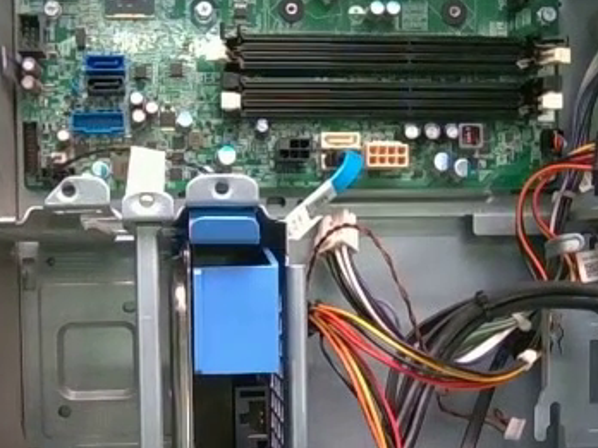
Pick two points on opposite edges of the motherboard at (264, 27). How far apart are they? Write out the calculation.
Actual span ≈ 24.8 cm
Edge pixels: (18, 27), (557, 27)
Apparent span = 557 − 18 = 539 px
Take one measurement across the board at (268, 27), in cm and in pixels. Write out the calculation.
Actual span ≈ 24.7 cm
Edge pixels: (19, 27), (557, 27)
Apparent span = 557 − 19 = 538 px
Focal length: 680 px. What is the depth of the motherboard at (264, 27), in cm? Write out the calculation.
Distance = focal length × actual span / apparent span = 680 × 24.8 / 539 = 31.3 cm
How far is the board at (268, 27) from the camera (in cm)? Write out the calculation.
Distance = focal length × actual span / apparent span = 680 × 24.7 / 538 = 31.2 cm
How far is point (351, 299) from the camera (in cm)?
30.1
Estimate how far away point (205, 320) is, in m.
0.166
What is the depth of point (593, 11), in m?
0.328
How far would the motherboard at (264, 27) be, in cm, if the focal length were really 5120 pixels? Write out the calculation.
Distance = focal length × actual span / apparent span = 5120 × 24.8 / 539 = 235.6 cm
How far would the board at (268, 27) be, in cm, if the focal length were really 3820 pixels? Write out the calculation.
Distance = focal length × actual span / apparent span = 3820 × 24.7 / 538 = 175.4 cm
